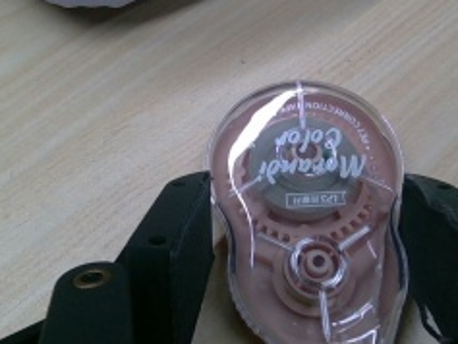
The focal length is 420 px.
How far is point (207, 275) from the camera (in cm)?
9.1
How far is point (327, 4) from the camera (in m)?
0.158
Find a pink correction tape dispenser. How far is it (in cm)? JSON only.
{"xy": [302, 151], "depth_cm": 9.3}
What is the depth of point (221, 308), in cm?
10.4
